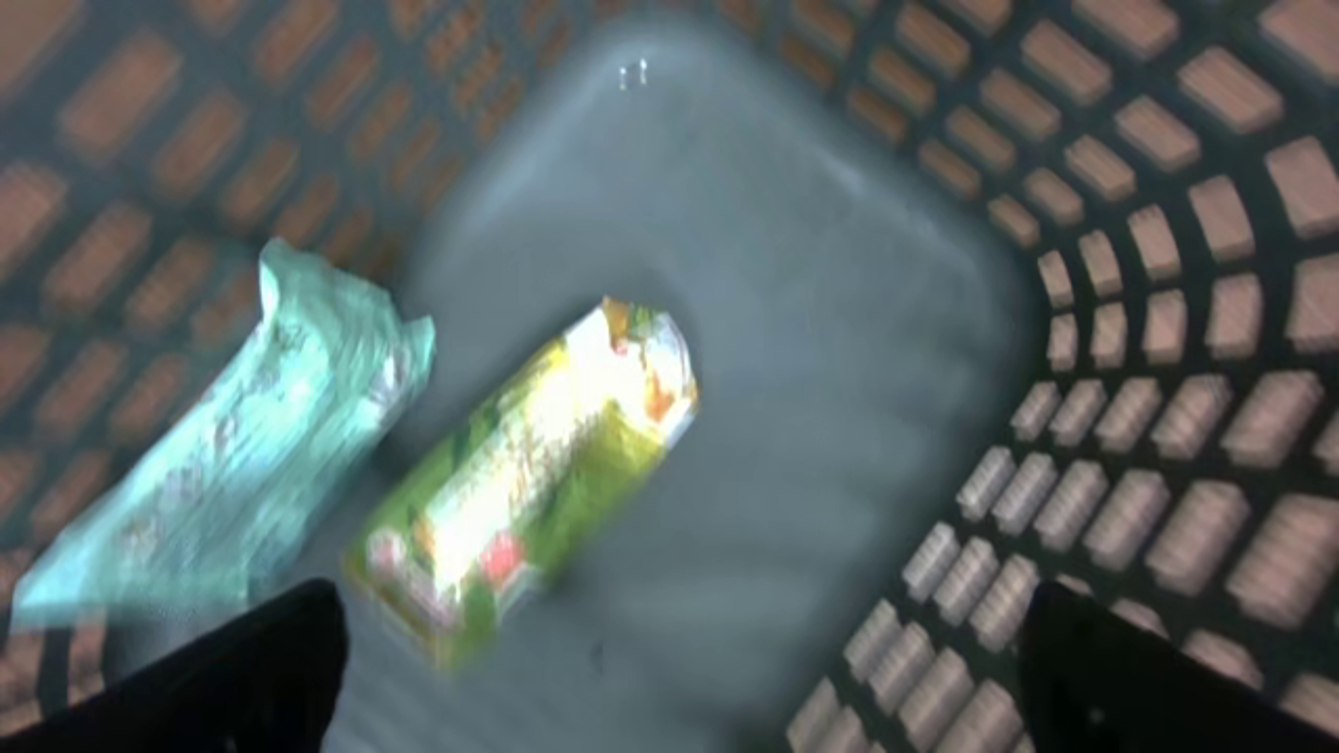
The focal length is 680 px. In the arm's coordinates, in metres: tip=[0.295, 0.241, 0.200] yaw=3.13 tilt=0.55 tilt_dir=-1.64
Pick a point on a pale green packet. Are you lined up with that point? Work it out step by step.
Pale green packet: pixel (183, 540)
Going straight down, the gripper lands at: (652, 502)
Error right in the picture ≈ -0.153 m
Error up in the picture ≈ -0.010 m
Picture right, in the arm's axes = (cos(yaw), sin(yaw)) = (cos(3.13), sin(3.13)) = (-1.000, 0.012)
Picture up, in the arm's axes = (-sin(yaw), cos(yaw)) = (-0.012, -1.000)
Move = error right · picture right + error up · picture up = -0.153 · (-1.000, 0.012) + (-0.010) · (-0.012, -1.000) = (0.153, 0.008) m
Target = tip + move = (0.295, 0.241) + (0.153, 0.008) = (0.448, 0.249) m
Length of the move = √(0.153² + 0.008²) = 0.153 m
Lined up (within 0.02 m)? 0.153 ≥ 0.02, so no
